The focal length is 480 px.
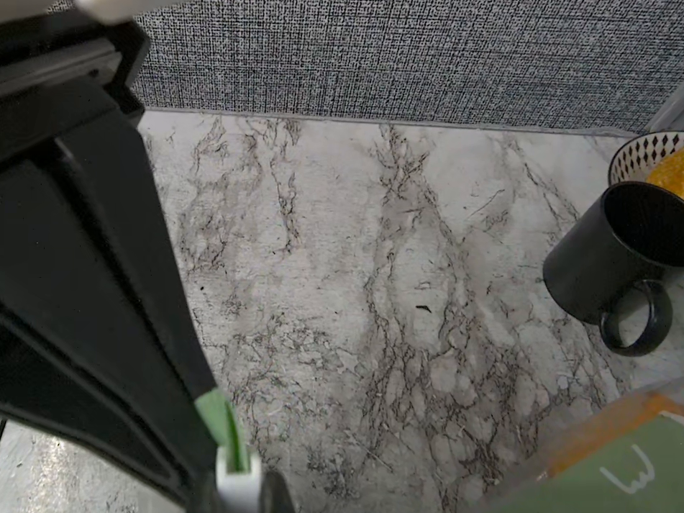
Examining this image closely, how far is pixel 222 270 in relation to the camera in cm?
47.1

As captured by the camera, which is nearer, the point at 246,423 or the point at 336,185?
the point at 246,423

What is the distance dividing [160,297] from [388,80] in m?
0.607

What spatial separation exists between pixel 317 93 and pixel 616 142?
0.361m

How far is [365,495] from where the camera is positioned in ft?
1.299

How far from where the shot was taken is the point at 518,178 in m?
0.597

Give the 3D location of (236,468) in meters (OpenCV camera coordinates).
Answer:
(-0.020, 0.036, 0.089)

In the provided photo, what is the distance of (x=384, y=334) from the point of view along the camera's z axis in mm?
470

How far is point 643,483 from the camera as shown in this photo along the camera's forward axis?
33.2 centimetres

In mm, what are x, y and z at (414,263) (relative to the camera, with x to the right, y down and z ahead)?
(67, 5, 515)

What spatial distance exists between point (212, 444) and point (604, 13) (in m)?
0.663

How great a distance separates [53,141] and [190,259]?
0.406 m

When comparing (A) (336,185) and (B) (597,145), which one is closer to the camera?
(A) (336,185)

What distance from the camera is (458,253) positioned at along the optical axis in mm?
530

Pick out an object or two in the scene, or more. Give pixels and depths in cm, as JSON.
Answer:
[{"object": "green zip strip", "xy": [216, 409], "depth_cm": 9.3}]

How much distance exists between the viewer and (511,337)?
1.609 feet

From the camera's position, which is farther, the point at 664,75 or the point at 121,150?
the point at 664,75

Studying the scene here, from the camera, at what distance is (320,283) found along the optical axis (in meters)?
0.484
